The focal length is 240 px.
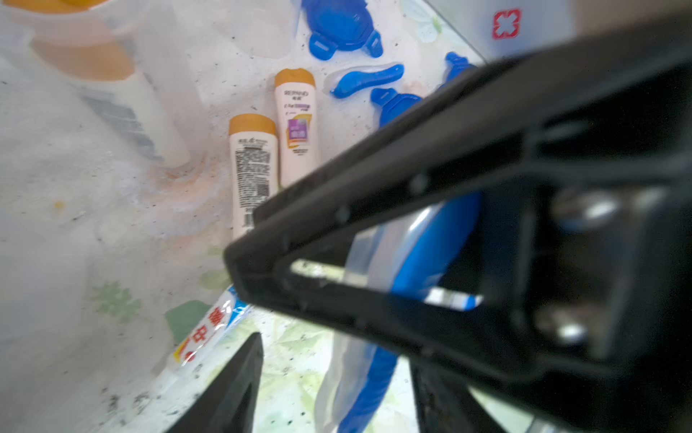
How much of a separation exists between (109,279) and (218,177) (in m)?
0.106

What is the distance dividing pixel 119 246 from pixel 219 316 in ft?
0.308

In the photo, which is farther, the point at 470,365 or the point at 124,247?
the point at 124,247

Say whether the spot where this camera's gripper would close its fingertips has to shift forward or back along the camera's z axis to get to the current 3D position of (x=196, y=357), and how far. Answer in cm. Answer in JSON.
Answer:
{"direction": "forward", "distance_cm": 7.4}

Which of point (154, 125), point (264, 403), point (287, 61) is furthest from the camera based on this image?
point (287, 61)

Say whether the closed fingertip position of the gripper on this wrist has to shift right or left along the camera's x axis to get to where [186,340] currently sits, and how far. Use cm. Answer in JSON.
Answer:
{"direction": "left", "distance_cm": 10.7}

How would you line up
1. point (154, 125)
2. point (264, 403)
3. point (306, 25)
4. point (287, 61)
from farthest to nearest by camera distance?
point (306, 25)
point (287, 61)
point (264, 403)
point (154, 125)

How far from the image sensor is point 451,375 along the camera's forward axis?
0.065 meters

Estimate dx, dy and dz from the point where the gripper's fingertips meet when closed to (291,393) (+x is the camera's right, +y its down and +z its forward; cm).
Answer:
(-3.8, 8.6, 9.7)

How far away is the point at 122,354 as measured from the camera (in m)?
0.171

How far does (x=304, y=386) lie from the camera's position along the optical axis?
196mm

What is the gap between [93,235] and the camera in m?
0.185

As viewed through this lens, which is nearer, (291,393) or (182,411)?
(182,411)

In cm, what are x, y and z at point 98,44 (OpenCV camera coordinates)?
(-10.8, -7.0, 10.9)

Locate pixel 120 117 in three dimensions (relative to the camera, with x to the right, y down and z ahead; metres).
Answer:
(-0.129, -0.051, 0.144)

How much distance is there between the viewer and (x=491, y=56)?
0.370 m

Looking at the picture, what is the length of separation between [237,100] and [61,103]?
14.0cm

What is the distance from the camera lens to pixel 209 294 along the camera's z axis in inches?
7.70

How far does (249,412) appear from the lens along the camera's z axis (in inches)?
3.40

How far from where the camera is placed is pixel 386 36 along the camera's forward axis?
0.336m

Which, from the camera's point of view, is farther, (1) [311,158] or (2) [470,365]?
(1) [311,158]

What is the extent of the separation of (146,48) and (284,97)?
124mm

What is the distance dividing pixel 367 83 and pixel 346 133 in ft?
0.226

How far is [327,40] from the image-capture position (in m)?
0.297

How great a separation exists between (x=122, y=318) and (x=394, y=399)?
0.225 m

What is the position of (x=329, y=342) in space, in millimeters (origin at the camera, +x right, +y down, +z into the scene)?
(-8, 108, 210)

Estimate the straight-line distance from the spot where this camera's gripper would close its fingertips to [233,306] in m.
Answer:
0.125
